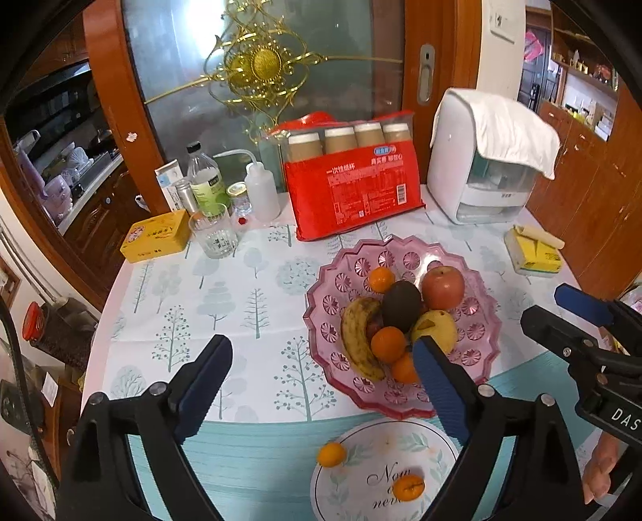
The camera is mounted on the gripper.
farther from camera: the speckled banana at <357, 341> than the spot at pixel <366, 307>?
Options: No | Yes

No

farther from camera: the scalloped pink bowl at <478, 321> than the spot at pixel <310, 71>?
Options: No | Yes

No

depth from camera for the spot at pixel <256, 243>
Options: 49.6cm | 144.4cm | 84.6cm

49.6cm

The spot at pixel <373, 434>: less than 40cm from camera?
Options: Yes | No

Yes

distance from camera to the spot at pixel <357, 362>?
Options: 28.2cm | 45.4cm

28.2cm

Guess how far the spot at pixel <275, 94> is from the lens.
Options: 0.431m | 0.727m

0.431m

